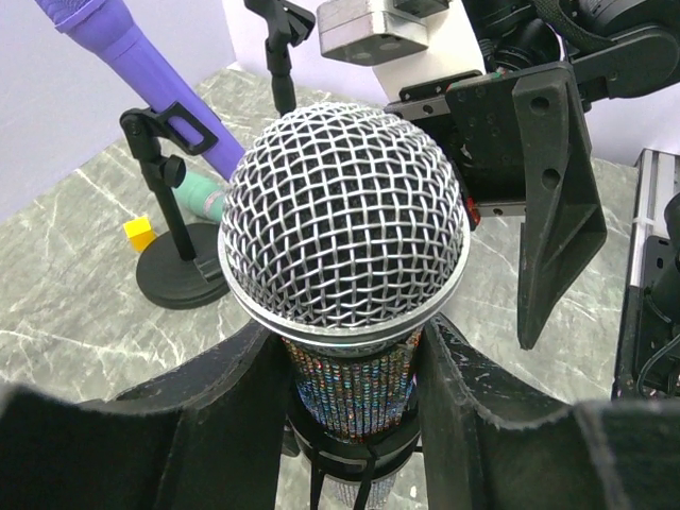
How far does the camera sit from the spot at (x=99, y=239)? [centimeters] 56.2 cm from the camera.
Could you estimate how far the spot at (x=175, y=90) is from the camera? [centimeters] That's 36.6 cm.
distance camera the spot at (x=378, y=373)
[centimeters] Depth: 11.5 cm.
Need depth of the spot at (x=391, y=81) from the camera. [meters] The depth is 0.246 m.
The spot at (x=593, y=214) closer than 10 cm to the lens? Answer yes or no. no
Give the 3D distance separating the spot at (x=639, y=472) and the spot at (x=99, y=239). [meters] 0.614 m
